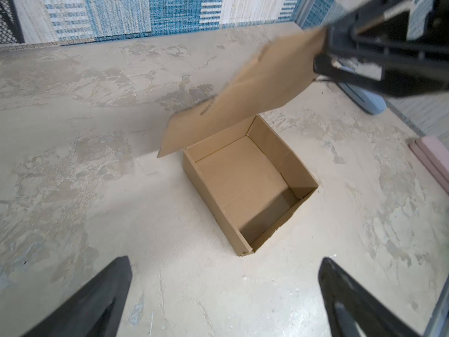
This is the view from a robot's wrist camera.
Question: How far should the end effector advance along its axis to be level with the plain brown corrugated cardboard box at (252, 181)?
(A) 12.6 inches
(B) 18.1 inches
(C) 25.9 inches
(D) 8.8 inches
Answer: (D)

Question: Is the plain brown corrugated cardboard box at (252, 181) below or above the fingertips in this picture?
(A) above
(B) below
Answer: (A)

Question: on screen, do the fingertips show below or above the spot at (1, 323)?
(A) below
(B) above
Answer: (B)

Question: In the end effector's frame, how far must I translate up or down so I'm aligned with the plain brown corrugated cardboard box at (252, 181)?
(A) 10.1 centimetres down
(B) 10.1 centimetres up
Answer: (A)

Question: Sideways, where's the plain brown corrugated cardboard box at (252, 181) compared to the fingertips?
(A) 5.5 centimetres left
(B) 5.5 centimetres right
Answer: (B)

